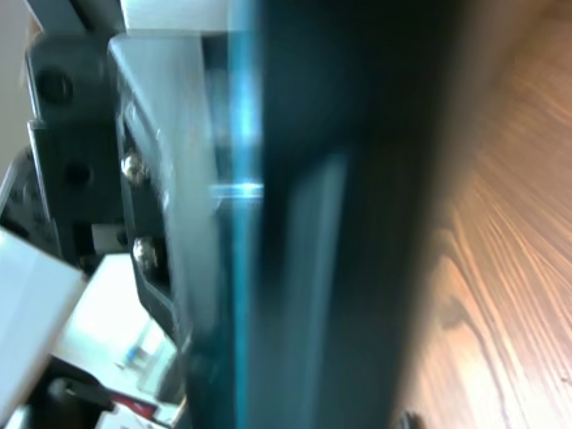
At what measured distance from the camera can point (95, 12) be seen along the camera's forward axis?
17.3 cm

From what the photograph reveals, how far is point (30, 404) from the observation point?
12.41 inches

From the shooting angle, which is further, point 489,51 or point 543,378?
point 489,51

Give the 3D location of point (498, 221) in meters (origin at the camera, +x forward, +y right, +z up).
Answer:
(0.546, 0.266, -0.008)

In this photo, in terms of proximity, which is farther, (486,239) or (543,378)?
(486,239)

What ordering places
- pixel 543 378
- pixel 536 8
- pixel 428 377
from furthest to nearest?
1. pixel 536 8
2. pixel 428 377
3. pixel 543 378

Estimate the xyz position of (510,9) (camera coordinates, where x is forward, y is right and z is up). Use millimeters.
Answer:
(650, 333, 305)

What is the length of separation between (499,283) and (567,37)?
13.55 inches

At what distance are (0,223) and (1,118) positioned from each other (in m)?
2.720

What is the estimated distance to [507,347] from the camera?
45.4 cm

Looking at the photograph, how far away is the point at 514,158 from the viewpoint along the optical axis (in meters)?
0.569

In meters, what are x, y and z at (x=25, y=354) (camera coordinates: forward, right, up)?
(0.260, -0.168, -0.090)

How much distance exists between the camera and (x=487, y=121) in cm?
65.8

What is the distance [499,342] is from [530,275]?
7.9 centimetres

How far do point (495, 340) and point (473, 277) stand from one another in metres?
0.095

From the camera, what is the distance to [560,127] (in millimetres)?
520

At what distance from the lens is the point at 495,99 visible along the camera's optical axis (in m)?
0.665

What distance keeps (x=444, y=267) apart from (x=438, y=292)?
0.120 feet

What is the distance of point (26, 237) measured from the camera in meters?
0.215

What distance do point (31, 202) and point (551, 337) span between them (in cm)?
45.1

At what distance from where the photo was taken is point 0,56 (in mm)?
2268

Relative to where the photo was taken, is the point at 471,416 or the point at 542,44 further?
the point at 542,44

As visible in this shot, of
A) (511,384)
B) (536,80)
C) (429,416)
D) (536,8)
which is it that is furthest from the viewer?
(536,8)
